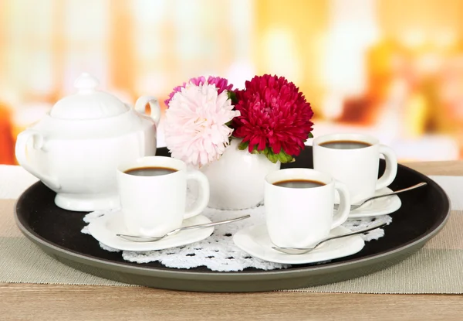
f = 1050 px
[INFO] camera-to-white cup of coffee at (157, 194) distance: 90.4 centimetres
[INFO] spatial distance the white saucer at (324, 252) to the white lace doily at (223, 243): 10.5 centimetres
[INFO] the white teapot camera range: 101.5 centimetres
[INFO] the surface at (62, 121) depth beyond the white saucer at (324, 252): 15.4 centimetres
